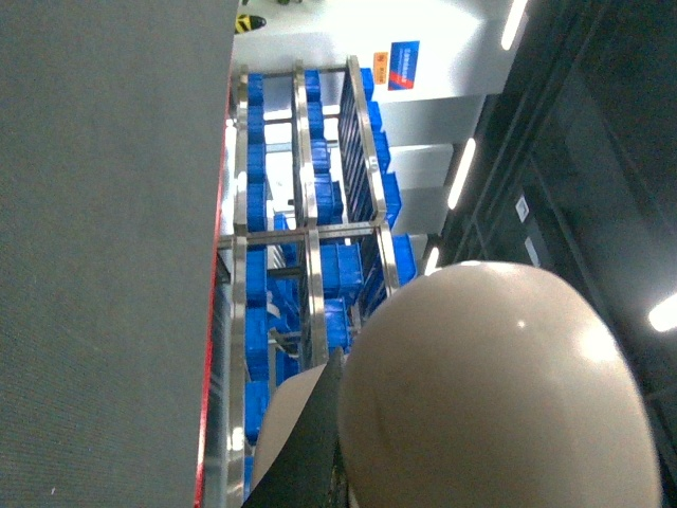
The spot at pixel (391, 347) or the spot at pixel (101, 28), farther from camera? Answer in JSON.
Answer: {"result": "spot at pixel (101, 28)"}
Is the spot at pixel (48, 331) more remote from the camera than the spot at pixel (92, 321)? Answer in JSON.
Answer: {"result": false}
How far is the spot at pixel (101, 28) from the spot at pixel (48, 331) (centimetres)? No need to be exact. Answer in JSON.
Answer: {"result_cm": 29}
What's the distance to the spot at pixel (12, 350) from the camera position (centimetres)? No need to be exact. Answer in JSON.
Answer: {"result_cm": 26}
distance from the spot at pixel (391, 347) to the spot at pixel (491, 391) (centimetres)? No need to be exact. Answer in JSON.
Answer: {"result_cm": 2}
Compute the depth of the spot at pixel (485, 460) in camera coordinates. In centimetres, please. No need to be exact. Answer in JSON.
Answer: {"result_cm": 7}
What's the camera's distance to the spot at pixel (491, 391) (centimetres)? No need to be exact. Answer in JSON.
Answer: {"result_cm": 8}
